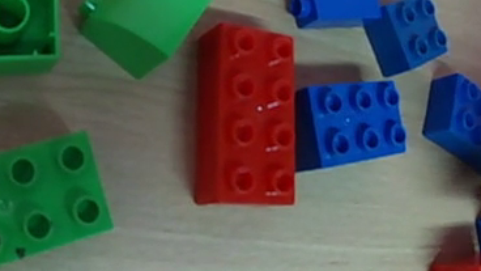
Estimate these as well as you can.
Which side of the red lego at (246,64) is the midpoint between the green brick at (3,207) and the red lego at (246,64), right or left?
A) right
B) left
B
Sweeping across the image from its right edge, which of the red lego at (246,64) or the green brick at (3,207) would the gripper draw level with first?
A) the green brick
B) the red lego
B
